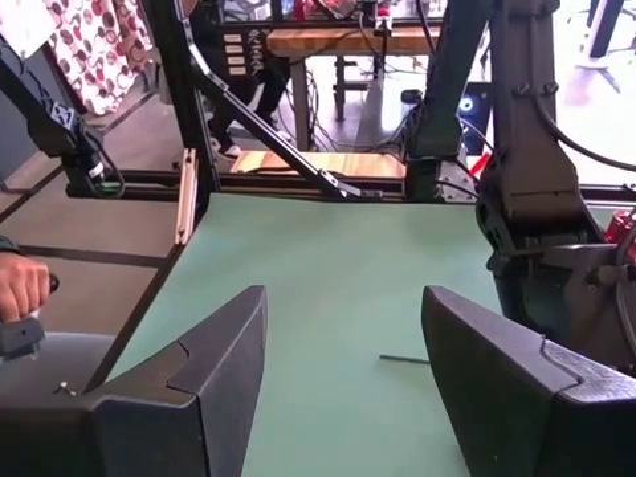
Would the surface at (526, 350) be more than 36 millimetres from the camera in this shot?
Yep.
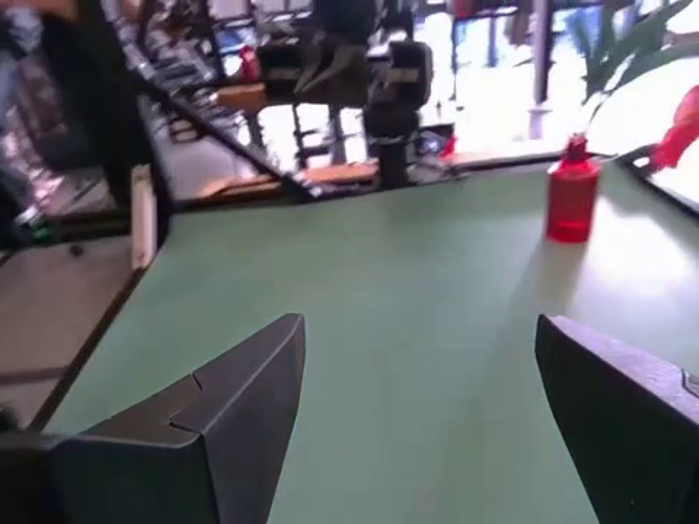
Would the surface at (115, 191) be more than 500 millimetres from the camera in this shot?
Yep.
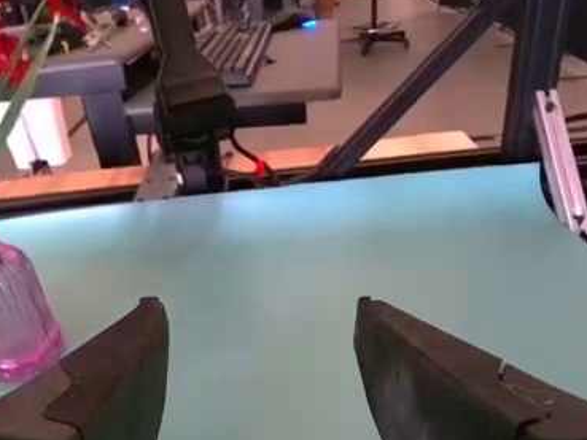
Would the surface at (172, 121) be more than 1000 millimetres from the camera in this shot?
Nope.
